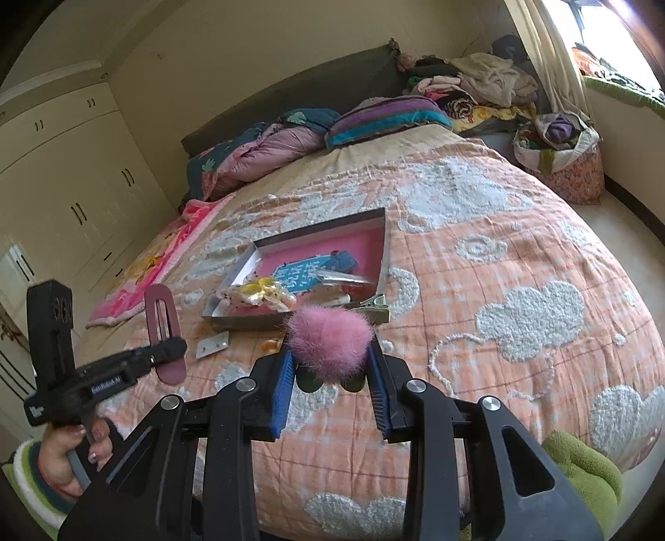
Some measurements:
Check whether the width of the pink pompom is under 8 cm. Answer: yes
